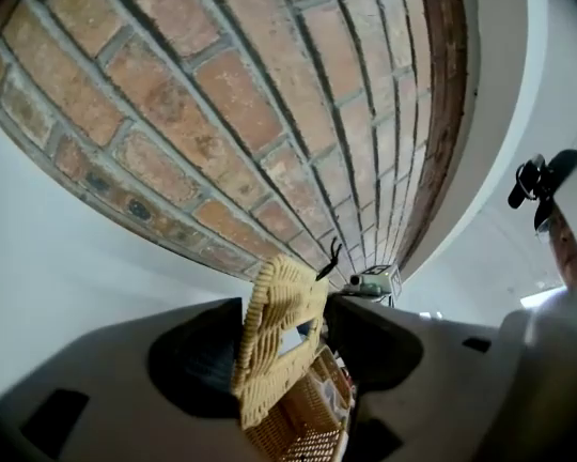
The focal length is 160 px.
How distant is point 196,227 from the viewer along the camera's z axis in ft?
0.70

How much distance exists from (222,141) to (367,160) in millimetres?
230

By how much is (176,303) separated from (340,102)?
13.41 inches

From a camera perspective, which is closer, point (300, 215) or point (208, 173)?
point (208, 173)

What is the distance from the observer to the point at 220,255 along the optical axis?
0.901 ft

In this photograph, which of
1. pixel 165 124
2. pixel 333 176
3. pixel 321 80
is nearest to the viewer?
pixel 165 124

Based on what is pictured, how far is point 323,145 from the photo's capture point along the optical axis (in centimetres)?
19.8

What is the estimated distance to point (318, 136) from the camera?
0.19m

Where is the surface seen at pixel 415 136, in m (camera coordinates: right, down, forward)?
(0.256, -0.187, 0.244)

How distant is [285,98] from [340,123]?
0.08 metres

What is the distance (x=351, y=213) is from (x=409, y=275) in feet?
4.24

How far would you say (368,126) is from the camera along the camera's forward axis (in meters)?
0.20

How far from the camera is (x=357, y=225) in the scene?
1.294 feet

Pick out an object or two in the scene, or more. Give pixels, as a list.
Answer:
- lid (275, 334)

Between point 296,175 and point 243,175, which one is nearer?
point 243,175

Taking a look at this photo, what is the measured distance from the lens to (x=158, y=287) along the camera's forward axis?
175 mm

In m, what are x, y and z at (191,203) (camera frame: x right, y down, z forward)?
(-0.123, -0.034, 0.185)

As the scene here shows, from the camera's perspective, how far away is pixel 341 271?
617 mm
